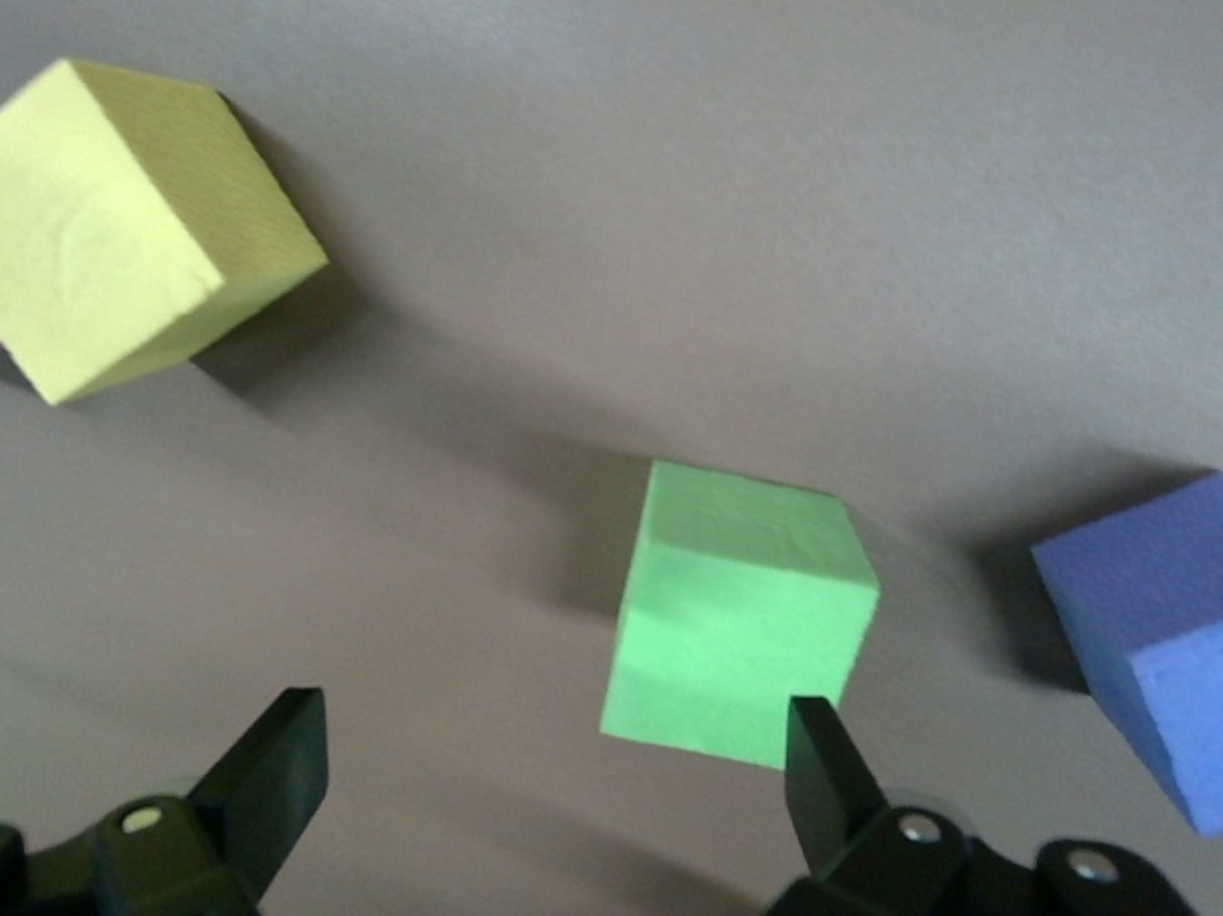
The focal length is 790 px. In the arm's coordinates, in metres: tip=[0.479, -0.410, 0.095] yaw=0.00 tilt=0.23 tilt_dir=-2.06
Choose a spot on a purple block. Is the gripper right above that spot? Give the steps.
Purple block: at (1147, 583)
Going straight down, the gripper lands at: (609, 537)
Offset right in the image ≈ 0.149 m
Offset up in the image ≈ 0.006 m, after correcting for the viewing angle (in raw pixels, the point is below the landing spot)
Image right, in the arm's axes = (cos(yaw), sin(yaw)) = (cos(0.00), sin(0.00)) = (1.000, 0.000)
Image up, in the arm's axes = (-sin(yaw), cos(yaw)) = (0.000, 1.000)
Move = offset right × image right + offset up × image up = 0.149 × (1.000, 0.000) + 0.006 × (0.000, 1.000) = (0.149, 0.006) m
Goal = tip + move = (0.479, -0.410) + (0.149, 0.006) = (0.628, -0.404) m
Length of the move = √(0.149² + 0.006²) = 0.149 m
Lined up (within 0.02 m)? 0.149 ≥ 0.02, so no
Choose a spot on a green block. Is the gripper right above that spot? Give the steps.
Green block: at (750, 597)
Going straight down, the gripper lands at: (609, 537)
Offset right in the image ≈ 0.042 m
Offset up in the image ≈ 0.011 m, after correcting for the viewing angle (in raw pixels, the point is below the landing spot)
Image right, in the arm's axes = (cos(yaw), sin(yaw)) = (cos(0.00), sin(0.00)) = (1.000, 0.000)
Image up, in the arm's axes = (-sin(yaw), cos(yaw)) = (0.000, 1.000)
Move = offset right × image right + offset up × image up = 0.042 × (1.000, 0.000) + 0.011 × (0.000, 1.000) = (0.042, 0.011) m
Goal = tip + move = (0.479, -0.410) + (0.042, 0.011) = (0.521, -0.399) m
Length of the move = √(0.042² + 0.011²) = 0.043 m
Lined up (within 0.02 m)? 0.043 ≥ 0.02, so no
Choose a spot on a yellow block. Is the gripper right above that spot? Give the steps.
Yellow block: at (126, 227)
Going straight down, the gripper lands at: (609, 537)
Offset right in the image ≈ -0.108 m
Offset up in the image ≈ 0.104 m
Image right, in the arm's axes = (cos(yaw), sin(yaw)) = (cos(0.00), sin(0.00)) = (1.000, 0.000)
Image up, in the arm's axes = (-sin(yaw), cos(yaw)) = (0.000, 1.000)
Move = offset right × image right + offset up × image up = -0.108 × (1.000, 0.000) + 0.104 × (0.000, 1.000) = (-0.108, 0.104) m
Goal = tip + move = (0.479, -0.410) + (-0.108, 0.104) = (0.371, -0.306) m
Length of the move = √((-0.108)² + 0.104²) = 0.150 m
Lined up (within 0.02 m)? 0.150 ≥ 0.02, so no
